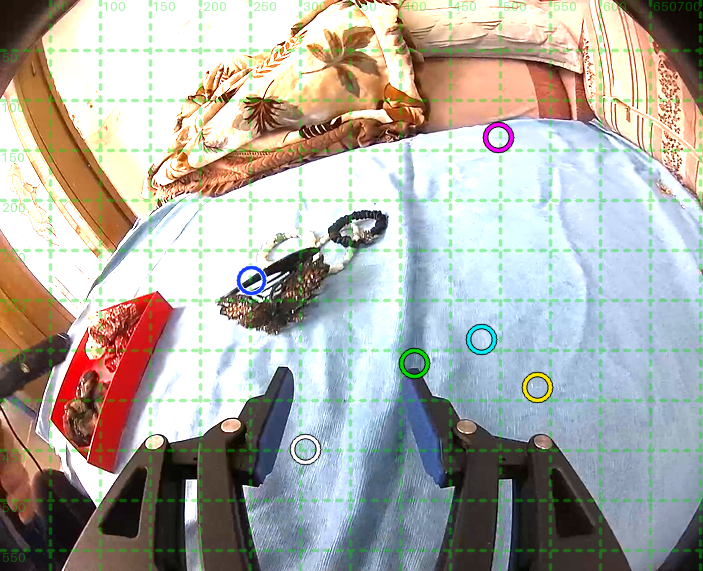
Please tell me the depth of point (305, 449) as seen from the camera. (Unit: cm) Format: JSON {"estimate_cm": 14.4}
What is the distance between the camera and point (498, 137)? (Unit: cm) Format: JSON {"estimate_cm": 31.8}
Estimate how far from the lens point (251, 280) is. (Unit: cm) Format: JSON {"estimate_cm": 21.3}
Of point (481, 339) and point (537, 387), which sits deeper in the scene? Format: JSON {"estimate": "point (481, 339)"}
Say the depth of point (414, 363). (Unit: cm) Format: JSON {"estimate_cm": 15.9}
